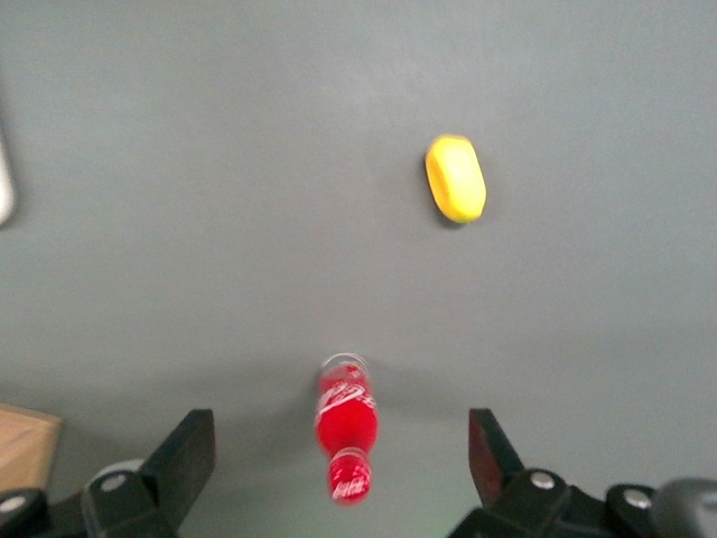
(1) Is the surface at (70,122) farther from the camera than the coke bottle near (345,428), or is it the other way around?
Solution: the surface at (70,122)
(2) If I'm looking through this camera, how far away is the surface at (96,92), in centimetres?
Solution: 40.9cm
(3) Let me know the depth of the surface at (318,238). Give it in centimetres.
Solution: 44.5cm
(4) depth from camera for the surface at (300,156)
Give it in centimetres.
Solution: 43.3cm
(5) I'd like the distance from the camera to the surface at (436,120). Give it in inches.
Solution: 17.3in
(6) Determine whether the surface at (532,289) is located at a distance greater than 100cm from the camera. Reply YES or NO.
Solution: NO
